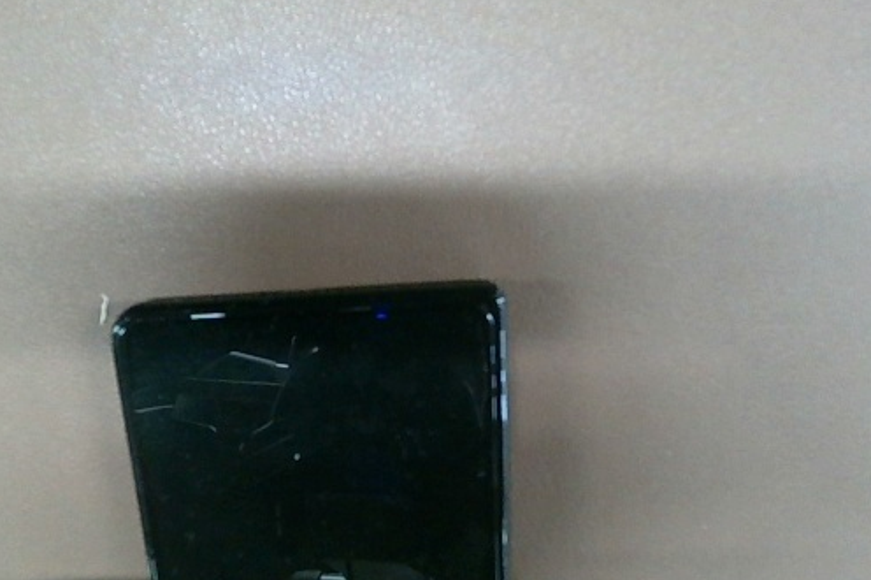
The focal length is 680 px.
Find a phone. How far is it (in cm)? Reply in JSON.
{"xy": [315, 429], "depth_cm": 12.2}
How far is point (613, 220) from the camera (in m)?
0.125
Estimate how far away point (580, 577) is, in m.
0.145
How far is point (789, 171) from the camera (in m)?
0.122
